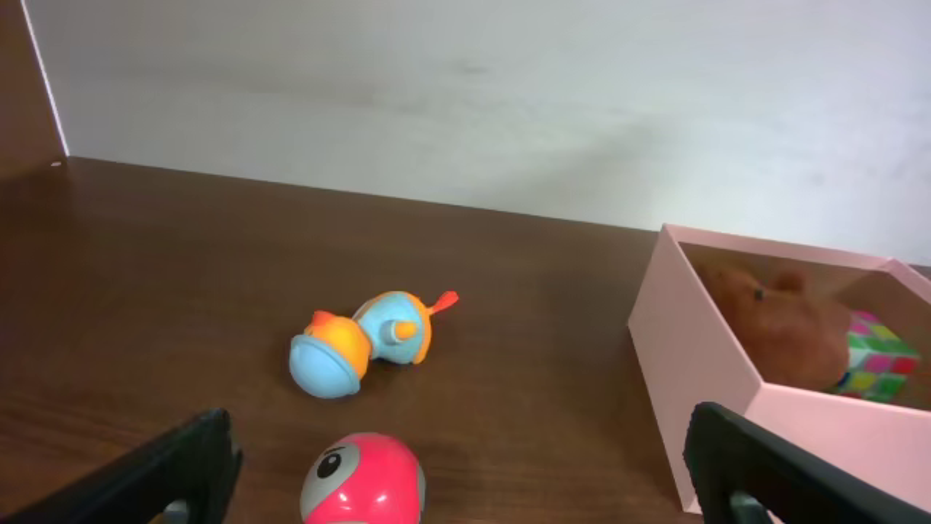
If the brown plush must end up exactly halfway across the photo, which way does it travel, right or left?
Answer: left
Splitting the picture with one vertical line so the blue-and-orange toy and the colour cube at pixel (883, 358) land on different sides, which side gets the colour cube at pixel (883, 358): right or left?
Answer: right
